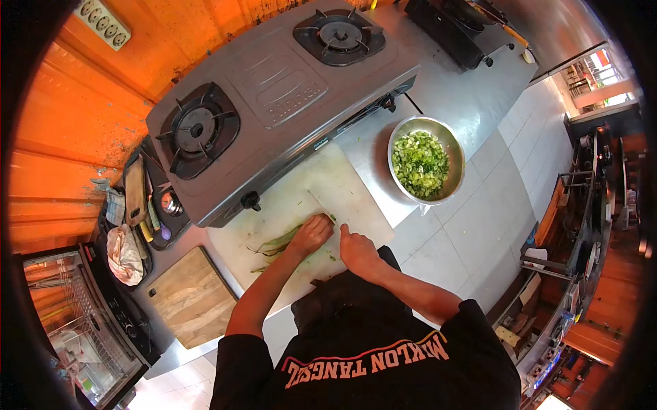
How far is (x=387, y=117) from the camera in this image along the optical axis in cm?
61.7

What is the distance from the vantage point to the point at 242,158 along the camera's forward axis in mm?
417

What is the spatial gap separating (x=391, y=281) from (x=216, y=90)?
580 mm

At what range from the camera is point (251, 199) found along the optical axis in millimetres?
486

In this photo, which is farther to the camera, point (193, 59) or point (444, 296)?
point (193, 59)

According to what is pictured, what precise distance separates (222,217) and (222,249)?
0.171 metres

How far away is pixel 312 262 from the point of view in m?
0.572

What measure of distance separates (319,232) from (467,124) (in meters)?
0.695

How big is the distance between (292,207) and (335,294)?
0.255m

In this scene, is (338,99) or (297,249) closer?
(338,99)

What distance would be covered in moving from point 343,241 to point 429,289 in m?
0.211

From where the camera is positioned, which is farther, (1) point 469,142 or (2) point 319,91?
(1) point 469,142

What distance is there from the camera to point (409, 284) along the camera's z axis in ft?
1.234

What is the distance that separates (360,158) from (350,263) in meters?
0.310

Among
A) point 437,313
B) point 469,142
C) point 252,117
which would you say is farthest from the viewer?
point 469,142

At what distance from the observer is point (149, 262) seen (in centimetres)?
53.2

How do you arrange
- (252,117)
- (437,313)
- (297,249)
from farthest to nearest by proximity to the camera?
(297,249) → (252,117) → (437,313)

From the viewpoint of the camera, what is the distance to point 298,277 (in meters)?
0.573

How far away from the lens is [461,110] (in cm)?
65.6

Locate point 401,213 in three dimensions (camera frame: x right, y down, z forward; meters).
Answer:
(0.204, 0.027, 0.610)

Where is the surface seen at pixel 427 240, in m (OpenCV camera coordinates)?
(0.697, 0.267, 1.437)

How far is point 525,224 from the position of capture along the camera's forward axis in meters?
1.559

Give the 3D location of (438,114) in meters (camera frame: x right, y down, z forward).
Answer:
(0.385, -0.329, 0.653)
